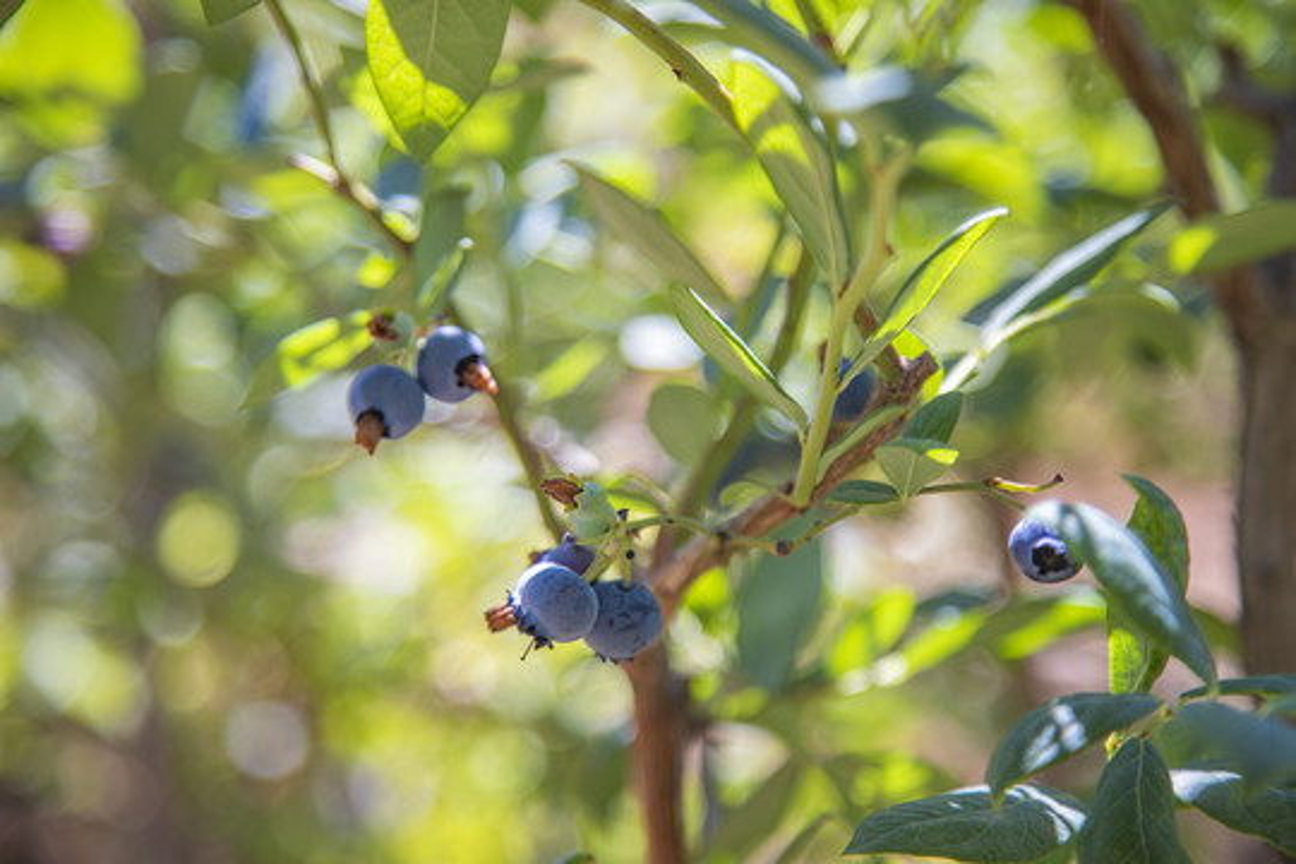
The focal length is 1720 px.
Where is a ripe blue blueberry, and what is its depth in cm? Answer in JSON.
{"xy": [550, 606], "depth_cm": 29.1}
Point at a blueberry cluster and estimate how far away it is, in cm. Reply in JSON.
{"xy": [579, 606], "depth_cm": 29.2}
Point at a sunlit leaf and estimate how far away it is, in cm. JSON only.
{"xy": [795, 166], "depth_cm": 26.9}
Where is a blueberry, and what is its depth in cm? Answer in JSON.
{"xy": [385, 404], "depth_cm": 32.4}
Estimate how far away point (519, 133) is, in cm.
42.8
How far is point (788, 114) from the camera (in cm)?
26.5
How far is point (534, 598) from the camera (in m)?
0.291
